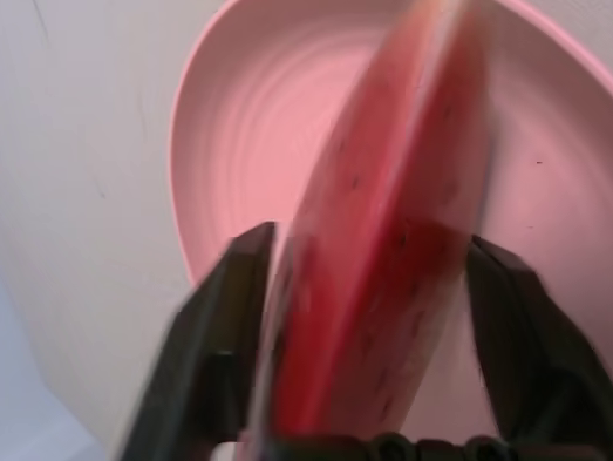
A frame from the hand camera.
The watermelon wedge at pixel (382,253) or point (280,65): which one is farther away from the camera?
Point (280,65).
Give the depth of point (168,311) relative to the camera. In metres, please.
About 0.307 m.
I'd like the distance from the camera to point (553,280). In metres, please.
About 0.118 m.
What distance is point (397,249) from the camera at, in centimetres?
About 8.4 cm.
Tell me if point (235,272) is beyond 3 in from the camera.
Yes.
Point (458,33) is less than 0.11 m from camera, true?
Yes.
